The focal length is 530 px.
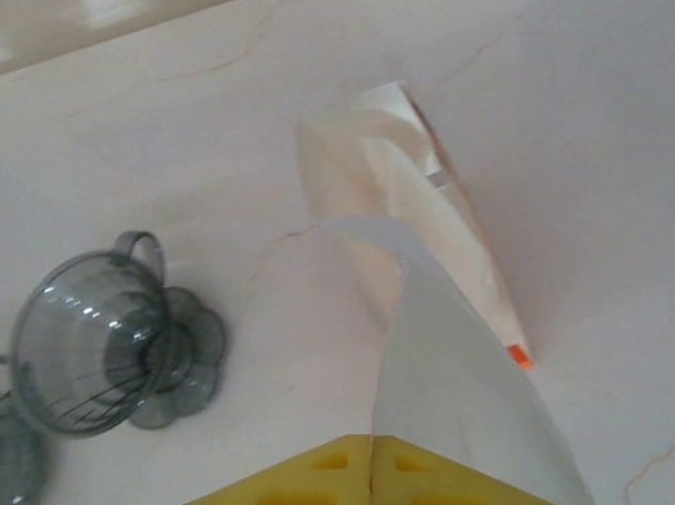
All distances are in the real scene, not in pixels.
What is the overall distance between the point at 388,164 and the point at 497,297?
0.289 ft

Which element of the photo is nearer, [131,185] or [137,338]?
[137,338]

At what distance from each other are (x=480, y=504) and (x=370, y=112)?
0.664 feet

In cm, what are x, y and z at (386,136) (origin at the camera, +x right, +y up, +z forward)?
(2.3, 5.3, 24.2)

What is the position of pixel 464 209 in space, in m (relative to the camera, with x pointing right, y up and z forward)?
(0.060, 0.020, 0.245)

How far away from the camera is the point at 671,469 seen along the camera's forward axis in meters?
0.262

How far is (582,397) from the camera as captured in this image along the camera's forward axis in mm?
286

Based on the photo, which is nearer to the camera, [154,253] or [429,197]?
[429,197]

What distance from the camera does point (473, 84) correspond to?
14.58 inches

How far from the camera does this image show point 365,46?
1.340ft

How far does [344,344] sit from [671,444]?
194 mm

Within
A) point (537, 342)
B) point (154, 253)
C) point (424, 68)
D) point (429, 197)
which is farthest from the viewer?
point (424, 68)

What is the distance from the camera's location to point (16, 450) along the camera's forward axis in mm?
344

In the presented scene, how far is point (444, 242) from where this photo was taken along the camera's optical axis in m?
0.246

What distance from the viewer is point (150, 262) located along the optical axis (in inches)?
12.86

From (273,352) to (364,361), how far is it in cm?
6.3

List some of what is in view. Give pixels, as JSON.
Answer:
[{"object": "limp paper filter", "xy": [463, 382]}]

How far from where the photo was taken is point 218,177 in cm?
41.0
